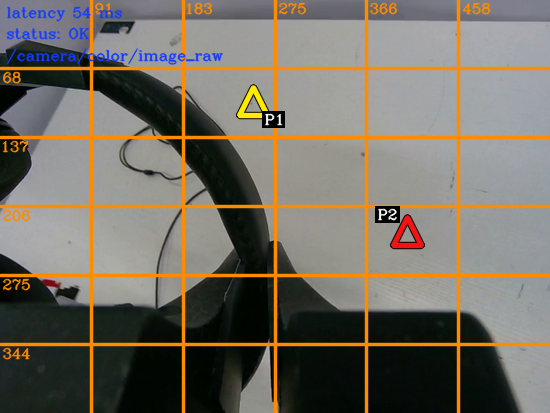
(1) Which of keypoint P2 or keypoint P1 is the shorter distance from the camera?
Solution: keypoint P2
